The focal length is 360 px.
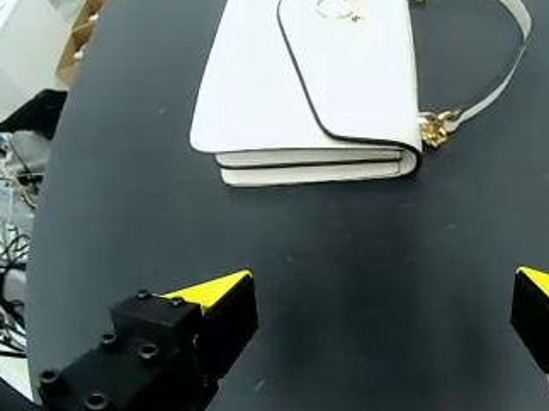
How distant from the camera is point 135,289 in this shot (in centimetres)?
25.4

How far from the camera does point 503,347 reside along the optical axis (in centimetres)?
17.5

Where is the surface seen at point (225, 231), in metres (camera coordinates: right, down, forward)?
(-0.034, 0.018, 0.247)

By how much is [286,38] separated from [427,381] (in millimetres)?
228

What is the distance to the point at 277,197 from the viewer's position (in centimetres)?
24.3

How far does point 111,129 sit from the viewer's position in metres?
0.31

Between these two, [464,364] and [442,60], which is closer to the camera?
[464,364]

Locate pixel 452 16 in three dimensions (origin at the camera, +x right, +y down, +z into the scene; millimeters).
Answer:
(147, -163, 249)

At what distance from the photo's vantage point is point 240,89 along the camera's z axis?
0.686ft

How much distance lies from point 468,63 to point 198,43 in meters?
0.24

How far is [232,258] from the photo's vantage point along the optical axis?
24.0 centimetres

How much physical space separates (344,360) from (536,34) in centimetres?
30.3

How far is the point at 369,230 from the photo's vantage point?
0.22 metres

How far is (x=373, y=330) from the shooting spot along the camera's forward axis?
0.20 meters

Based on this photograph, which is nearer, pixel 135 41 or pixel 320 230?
pixel 320 230

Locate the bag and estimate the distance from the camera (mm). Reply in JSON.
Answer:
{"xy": [311, 60], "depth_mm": 197}

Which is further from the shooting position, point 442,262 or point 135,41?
point 135,41

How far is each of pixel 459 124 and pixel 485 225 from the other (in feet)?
0.24
